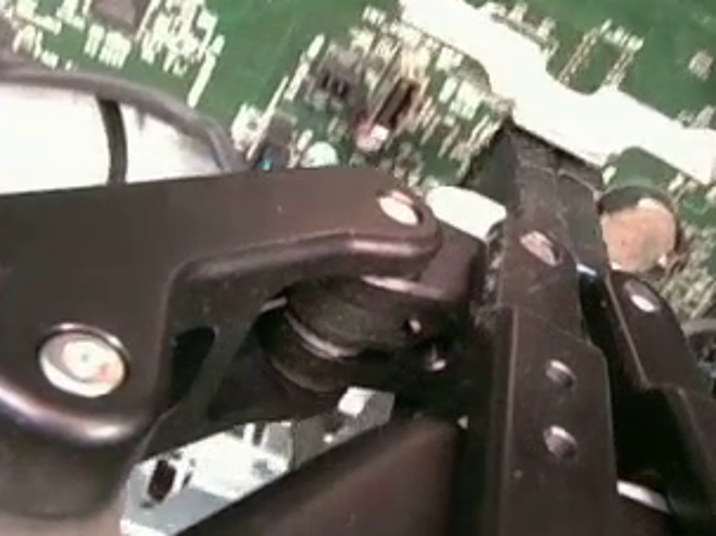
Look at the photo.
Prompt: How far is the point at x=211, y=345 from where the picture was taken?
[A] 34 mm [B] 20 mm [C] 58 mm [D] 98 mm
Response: D

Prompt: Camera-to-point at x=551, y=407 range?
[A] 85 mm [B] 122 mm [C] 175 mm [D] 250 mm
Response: A

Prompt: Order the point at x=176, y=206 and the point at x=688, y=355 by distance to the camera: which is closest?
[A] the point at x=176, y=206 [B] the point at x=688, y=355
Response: A

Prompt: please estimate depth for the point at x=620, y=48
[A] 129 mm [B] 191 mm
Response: B

